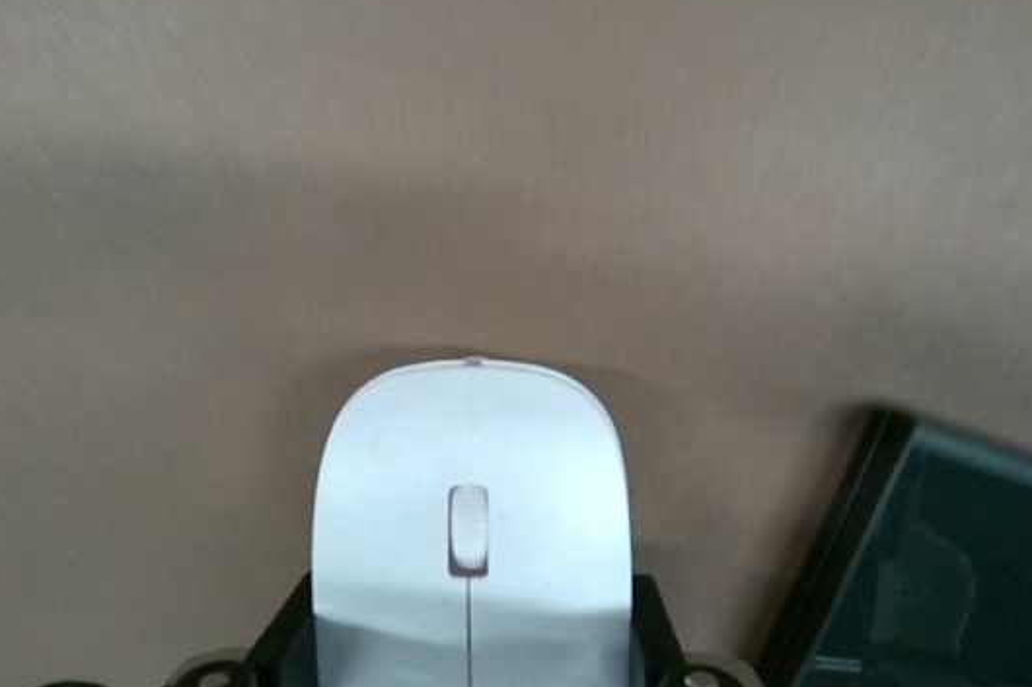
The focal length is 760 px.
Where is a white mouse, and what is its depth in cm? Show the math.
Pixel: (474, 542)
Opposite edges: (314, 587), (629, 587)
Size in pixels = 629 − 314 = 315 px
Actual size ≈ 5.4 cm
Distance = focal length × actual size / size in pixels = 760 × 5.4 / 315 = 13.0 cm
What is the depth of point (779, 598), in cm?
16.0
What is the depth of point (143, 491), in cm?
15.9
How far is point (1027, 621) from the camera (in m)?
0.152
